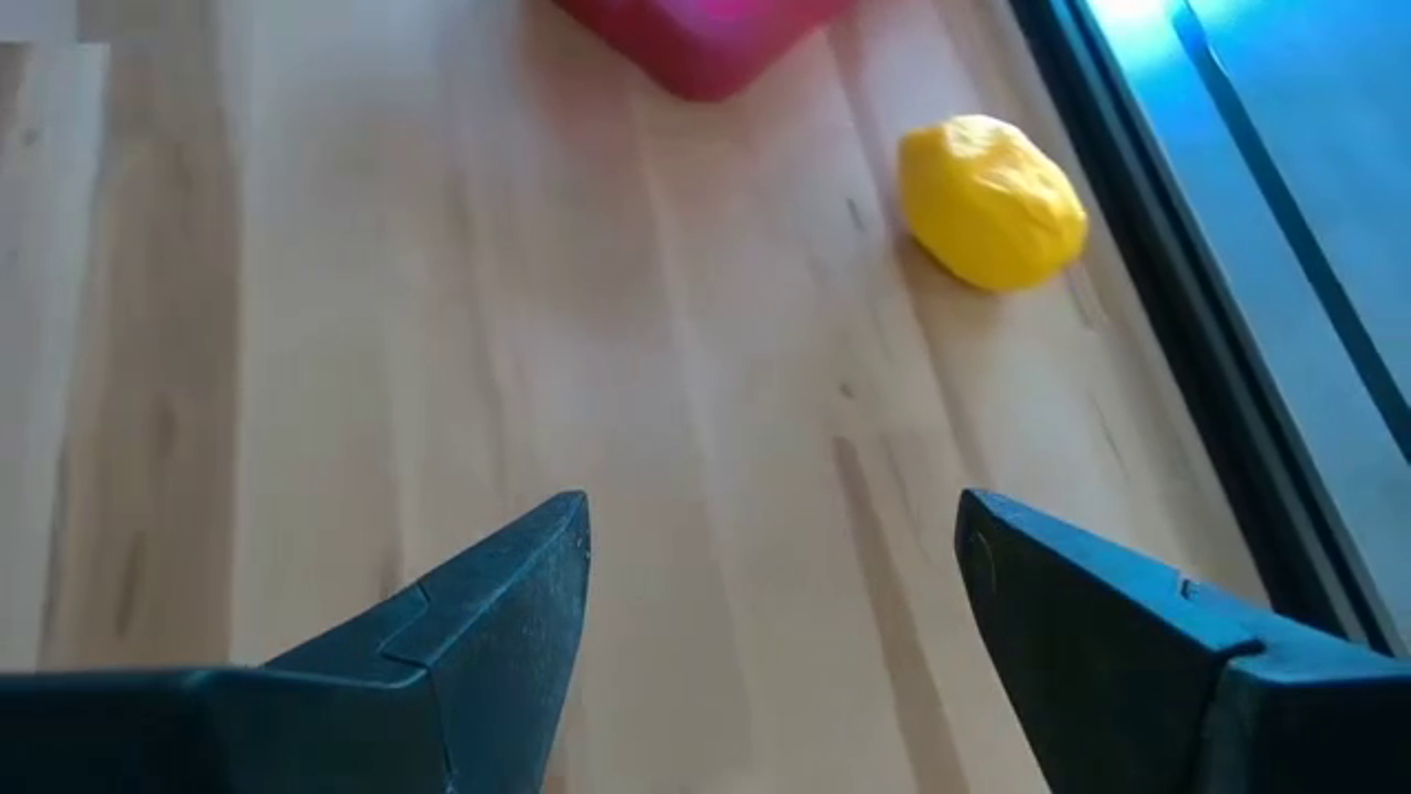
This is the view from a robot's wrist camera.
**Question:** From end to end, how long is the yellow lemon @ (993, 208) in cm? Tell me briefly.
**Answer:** 6.8 centimetres.

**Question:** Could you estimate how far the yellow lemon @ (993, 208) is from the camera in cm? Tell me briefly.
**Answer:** Estimated at 23.1 centimetres.

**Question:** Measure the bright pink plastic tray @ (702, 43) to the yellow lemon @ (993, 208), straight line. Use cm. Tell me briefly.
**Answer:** Close to 11.3 centimetres.

